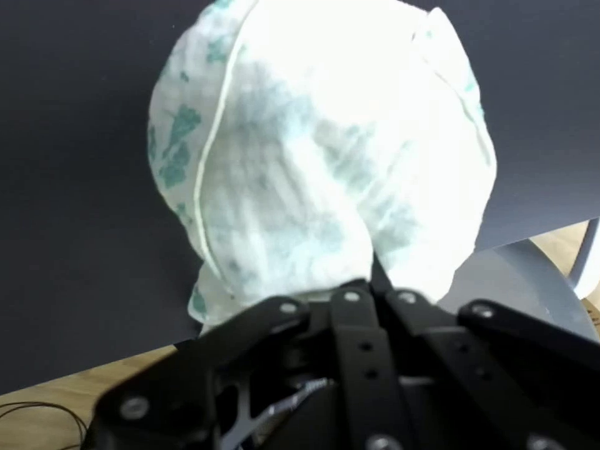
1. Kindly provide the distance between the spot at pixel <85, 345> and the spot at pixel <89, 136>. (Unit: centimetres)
23.4 centimetres
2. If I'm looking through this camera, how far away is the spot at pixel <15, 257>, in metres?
0.381 metres
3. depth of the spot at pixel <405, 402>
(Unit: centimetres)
8.1 centimetres
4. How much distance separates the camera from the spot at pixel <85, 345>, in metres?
0.459 metres
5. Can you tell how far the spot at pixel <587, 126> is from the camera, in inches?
18.1 inches
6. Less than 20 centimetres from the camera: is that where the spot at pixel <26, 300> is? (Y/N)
N
